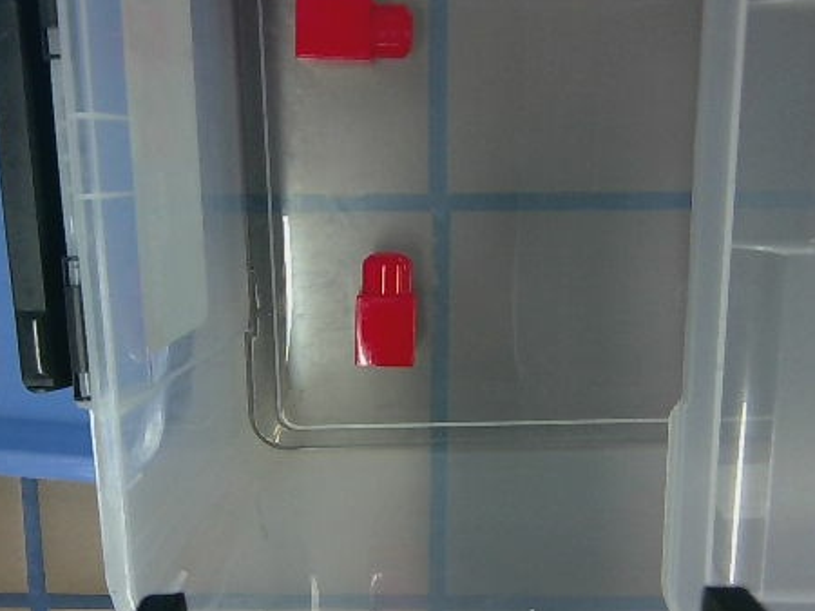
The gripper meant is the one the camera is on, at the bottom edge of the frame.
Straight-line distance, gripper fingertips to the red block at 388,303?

Around 27.6 centimetres to the red block at 388,303.

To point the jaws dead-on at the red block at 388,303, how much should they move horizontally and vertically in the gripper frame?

Go 0.7 centimetres to the left and 2.8 centimetres up.

